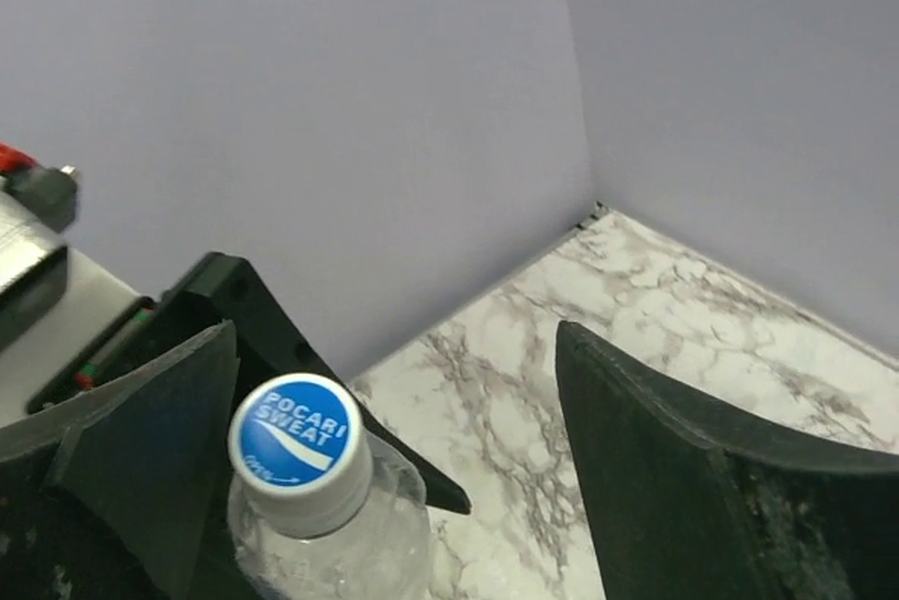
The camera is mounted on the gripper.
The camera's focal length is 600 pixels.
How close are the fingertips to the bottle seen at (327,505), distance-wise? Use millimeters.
approx. 42 millimeters
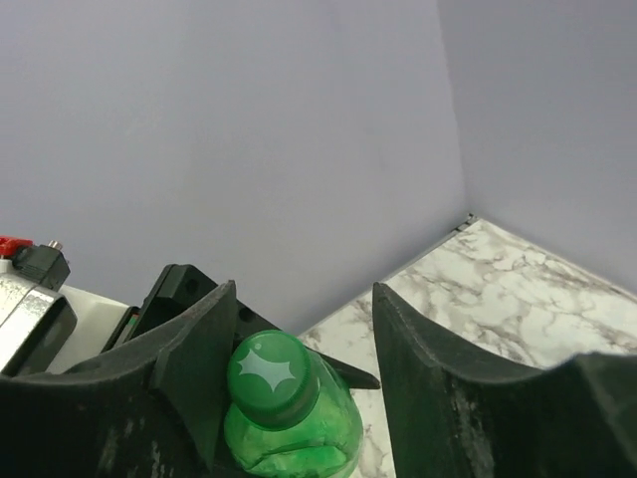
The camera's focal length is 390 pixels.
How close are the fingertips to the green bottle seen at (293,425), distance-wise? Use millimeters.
approx. 47 millimeters
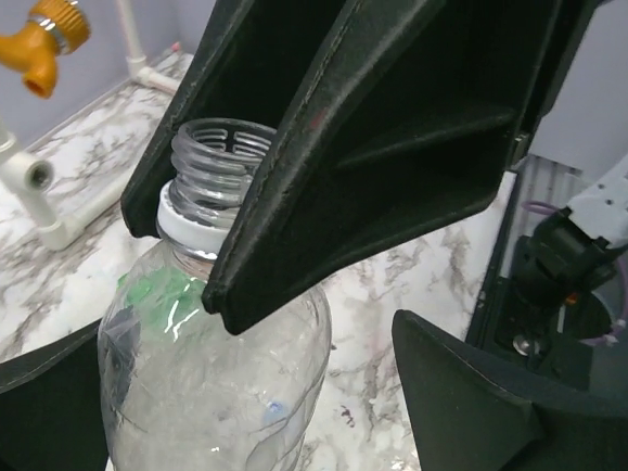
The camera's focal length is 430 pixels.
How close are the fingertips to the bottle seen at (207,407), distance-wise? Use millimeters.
approx. 51 millimeters
